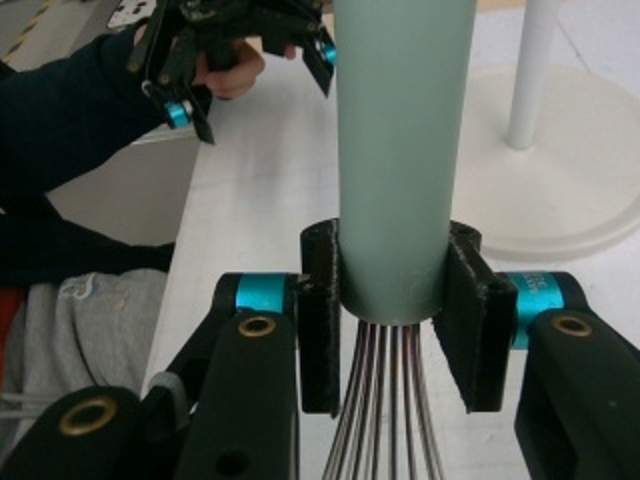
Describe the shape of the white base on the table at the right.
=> It is a flat, round disc.
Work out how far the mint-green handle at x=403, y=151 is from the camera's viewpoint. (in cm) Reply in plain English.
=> Depth: 7.8 cm.
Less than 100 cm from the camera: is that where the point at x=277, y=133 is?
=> Yes
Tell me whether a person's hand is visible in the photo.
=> Yes, a person's hand is visible near the top left.
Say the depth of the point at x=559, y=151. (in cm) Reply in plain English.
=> Its depth is about 31.9 cm.
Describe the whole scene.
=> A black gripper with blue accents holds a whisk by its pale green handle, with the metal wires pointing toward the bottom of the photo. Behind it is a white table with a round white base and an upright white pole. At the left, a person in a dark sleeve is holding another black device with blue parts.
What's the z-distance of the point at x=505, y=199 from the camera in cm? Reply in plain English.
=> Roughly 30.4 cm.
